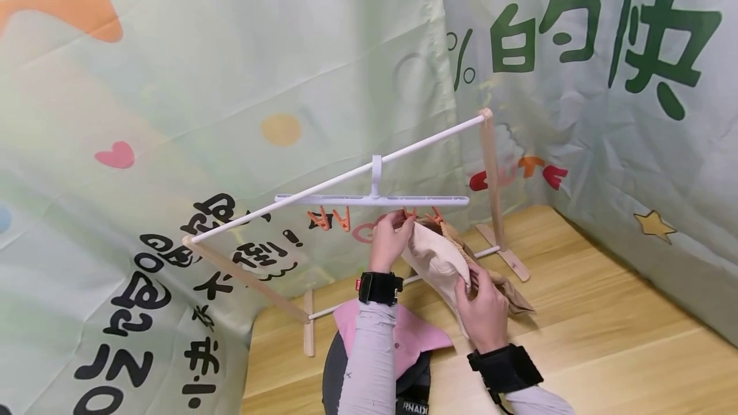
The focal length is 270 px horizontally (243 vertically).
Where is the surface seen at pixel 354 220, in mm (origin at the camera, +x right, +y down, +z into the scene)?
(-25, 36, 685)

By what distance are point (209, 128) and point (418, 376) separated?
68.1cm

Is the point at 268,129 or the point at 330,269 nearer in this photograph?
the point at 268,129

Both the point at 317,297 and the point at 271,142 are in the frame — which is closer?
the point at 271,142

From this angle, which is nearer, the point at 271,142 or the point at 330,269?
the point at 271,142

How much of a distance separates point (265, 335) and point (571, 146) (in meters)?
0.970

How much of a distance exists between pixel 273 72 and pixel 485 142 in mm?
376

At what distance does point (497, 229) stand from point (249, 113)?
604 millimetres

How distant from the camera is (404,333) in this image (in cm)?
61.1

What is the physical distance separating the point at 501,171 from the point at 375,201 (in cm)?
37.9

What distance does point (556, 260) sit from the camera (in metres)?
0.661

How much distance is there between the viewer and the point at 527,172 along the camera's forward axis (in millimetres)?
699

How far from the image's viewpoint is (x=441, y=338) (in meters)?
0.593

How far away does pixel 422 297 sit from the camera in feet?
2.341

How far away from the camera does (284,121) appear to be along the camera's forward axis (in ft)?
1.499

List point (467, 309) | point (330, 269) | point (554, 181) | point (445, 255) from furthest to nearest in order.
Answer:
point (330, 269), point (554, 181), point (445, 255), point (467, 309)

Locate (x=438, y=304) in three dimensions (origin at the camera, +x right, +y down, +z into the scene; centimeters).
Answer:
(19.0, 27.5, 69.0)

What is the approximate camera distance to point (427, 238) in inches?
19.78

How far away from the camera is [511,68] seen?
19.13 inches

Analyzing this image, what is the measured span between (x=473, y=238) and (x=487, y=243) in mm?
44

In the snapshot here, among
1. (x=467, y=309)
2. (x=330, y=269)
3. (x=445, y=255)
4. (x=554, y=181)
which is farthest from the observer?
(x=330, y=269)

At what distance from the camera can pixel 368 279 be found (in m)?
0.444

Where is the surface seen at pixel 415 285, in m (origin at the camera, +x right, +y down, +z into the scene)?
(0.144, 0.241, 0.756)
